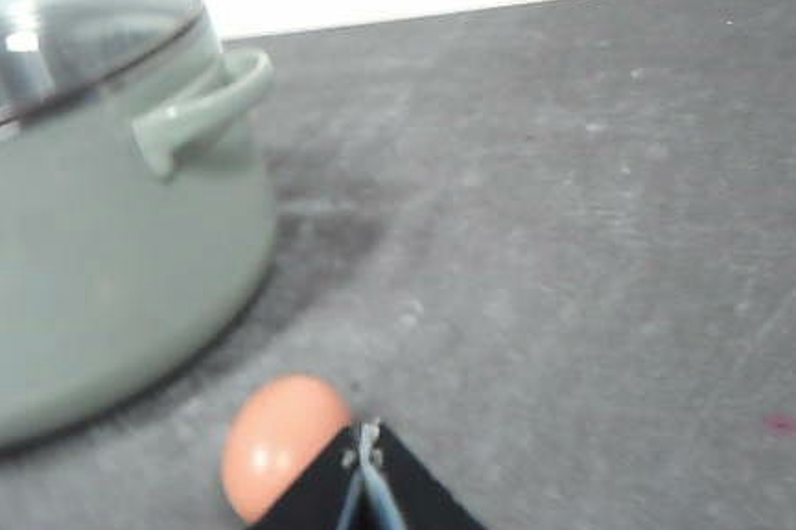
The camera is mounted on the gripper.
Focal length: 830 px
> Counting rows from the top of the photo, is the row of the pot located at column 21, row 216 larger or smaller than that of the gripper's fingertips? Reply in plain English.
The row number is smaller for the pot located at column 21, row 216.
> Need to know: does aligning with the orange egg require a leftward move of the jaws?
Yep
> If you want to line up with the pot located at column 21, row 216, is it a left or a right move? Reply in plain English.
Looks like left.
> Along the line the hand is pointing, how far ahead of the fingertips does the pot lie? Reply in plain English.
17.1 centimeters or so.
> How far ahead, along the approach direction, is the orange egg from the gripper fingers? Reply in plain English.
Approximately 13.2 centimeters.
